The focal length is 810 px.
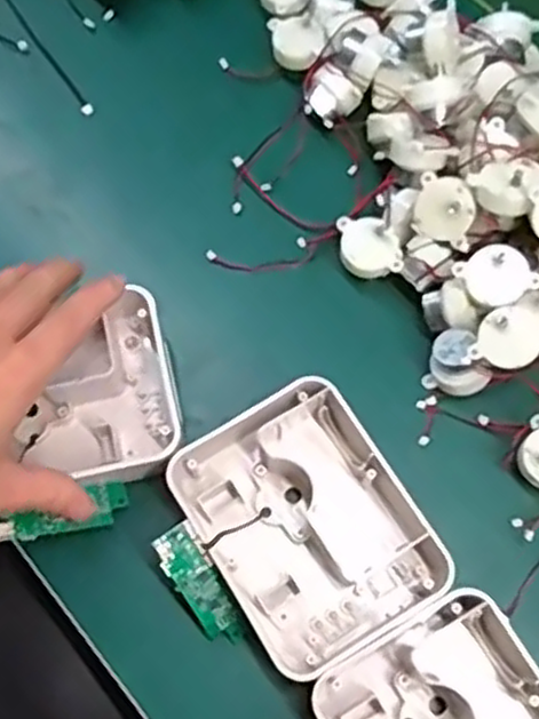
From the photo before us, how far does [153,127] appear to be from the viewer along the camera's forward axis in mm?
517

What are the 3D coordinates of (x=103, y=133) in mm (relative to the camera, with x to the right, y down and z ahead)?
(-105, -143, 517)

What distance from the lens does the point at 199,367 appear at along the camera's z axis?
18.30 inches

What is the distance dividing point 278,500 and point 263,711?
122 mm

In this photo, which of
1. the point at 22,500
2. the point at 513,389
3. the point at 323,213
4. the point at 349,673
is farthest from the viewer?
the point at 323,213

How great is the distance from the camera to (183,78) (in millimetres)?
527

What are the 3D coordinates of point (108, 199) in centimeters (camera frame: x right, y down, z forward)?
(-10.0, -9.9, 50.2)

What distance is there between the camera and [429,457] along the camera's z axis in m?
0.443

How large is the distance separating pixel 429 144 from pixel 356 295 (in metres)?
0.091

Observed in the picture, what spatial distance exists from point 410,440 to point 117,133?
266mm

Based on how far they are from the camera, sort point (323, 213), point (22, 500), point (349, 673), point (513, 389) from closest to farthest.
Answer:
point (22, 500)
point (349, 673)
point (513, 389)
point (323, 213)

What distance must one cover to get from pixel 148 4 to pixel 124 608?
1.266 feet

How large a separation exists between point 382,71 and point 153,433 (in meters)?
0.255

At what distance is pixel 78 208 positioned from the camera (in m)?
0.502

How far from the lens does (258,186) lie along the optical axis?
0.497 meters

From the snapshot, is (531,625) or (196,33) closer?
(531,625)

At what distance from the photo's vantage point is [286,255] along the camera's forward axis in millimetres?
486

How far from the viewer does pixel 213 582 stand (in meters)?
0.399

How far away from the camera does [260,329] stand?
1.548 ft

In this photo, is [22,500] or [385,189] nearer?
[22,500]

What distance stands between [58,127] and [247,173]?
0.128m

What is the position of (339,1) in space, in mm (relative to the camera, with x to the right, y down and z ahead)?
(43, -219, 511)

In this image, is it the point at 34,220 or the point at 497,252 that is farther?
the point at 34,220
